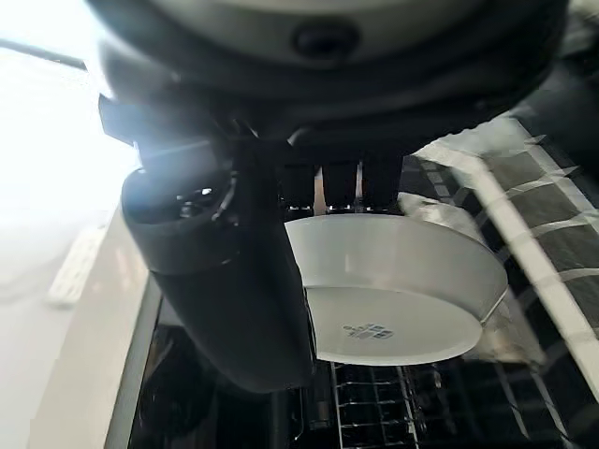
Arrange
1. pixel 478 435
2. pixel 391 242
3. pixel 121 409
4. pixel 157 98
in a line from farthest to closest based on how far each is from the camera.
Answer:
pixel 478 435
pixel 121 409
pixel 391 242
pixel 157 98

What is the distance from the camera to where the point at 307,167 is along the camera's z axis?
129 mm

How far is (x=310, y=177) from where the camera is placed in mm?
135

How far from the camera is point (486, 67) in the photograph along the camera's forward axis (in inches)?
1.80

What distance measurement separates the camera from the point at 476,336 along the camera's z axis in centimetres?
16.4

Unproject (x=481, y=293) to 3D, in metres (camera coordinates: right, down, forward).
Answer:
(0.092, 0.029, 0.141)

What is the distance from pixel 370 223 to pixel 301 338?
0.226 ft

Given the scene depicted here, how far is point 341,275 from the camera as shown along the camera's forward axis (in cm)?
12.7

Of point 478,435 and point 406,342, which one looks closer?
point 406,342

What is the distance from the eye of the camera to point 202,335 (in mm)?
63

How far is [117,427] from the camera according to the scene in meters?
0.169

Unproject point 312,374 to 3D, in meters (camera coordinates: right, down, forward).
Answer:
(0.004, 0.042, 0.085)

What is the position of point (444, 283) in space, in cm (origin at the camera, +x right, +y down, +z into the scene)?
(6.7, 2.3, 12.9)

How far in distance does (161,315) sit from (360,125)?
8.76 inches

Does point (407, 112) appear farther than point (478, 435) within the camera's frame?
No

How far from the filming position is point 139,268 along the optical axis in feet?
0.728

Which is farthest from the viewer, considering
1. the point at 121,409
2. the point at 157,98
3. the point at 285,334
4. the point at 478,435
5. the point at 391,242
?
the point at 478,435

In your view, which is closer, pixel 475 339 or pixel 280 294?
pixel 280 294

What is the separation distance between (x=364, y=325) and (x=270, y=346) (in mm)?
111

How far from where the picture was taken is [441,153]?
680mm

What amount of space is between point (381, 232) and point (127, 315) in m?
0.184

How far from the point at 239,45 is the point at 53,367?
0.721 feet

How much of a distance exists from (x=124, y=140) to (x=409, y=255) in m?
0.114
